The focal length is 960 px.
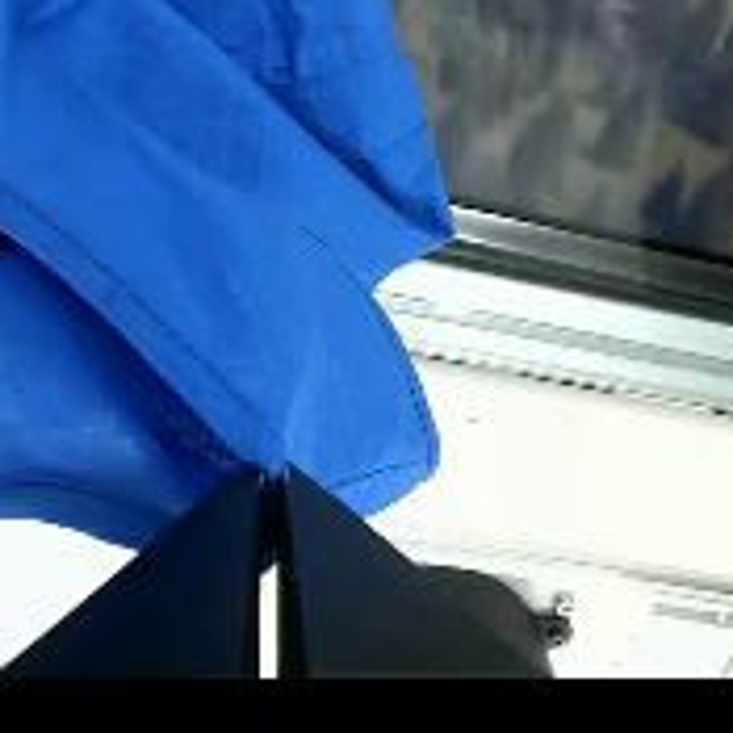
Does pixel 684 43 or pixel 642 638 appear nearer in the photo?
pixel 684 43

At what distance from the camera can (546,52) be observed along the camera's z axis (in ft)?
1.116

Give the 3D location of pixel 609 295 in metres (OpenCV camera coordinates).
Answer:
(0.094, -0.028, 0.388)

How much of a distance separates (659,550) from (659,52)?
225mm

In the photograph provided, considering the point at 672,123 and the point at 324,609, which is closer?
the point at 324,609

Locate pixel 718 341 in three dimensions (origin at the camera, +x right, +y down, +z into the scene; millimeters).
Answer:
(140, -10, 403)

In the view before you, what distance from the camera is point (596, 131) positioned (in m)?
0.356

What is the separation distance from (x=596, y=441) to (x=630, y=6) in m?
0.176

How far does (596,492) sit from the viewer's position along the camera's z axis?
436 millimetres

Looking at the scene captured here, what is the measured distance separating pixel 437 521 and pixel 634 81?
198mm

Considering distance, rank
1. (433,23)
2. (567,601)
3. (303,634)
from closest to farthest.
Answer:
(303,634) → (433,23) → (567,601)

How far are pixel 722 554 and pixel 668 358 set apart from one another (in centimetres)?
11.4

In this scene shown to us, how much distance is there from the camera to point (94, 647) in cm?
10.6

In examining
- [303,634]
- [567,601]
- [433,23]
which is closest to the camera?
[303,634]

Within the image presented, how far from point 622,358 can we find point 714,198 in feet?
0.230

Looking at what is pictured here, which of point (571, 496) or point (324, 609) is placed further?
point (571, 496)

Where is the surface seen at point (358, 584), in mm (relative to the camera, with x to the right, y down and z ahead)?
(-1, 26, 114)

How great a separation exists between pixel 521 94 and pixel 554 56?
1.6 centimetres

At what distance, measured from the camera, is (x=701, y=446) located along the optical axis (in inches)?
16.90

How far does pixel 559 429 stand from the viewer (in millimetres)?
416

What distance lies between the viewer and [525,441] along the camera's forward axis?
0.418 m

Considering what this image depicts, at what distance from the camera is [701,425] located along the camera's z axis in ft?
1.390

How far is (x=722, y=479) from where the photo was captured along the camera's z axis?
1.442 feet
